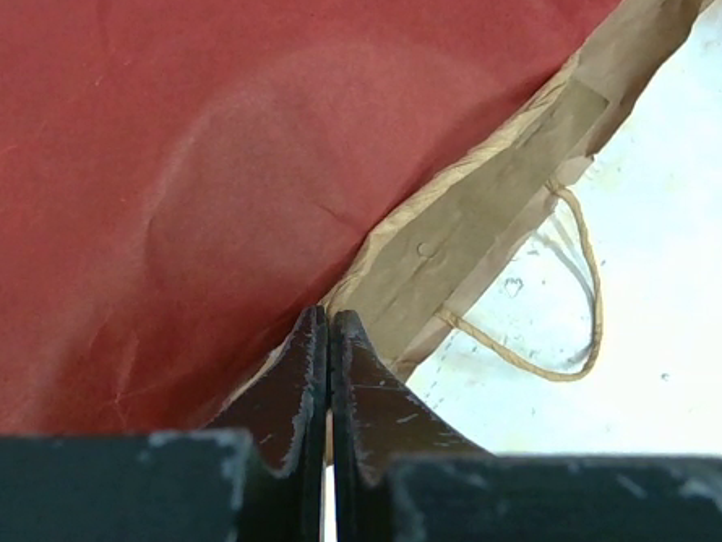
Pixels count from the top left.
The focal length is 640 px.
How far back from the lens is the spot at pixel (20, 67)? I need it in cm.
15.6 centimeters.
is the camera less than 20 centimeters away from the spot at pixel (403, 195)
Yes.
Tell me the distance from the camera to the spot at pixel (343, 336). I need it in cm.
12.5 centimeters.
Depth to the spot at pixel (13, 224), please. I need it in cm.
15.1 centimeters.
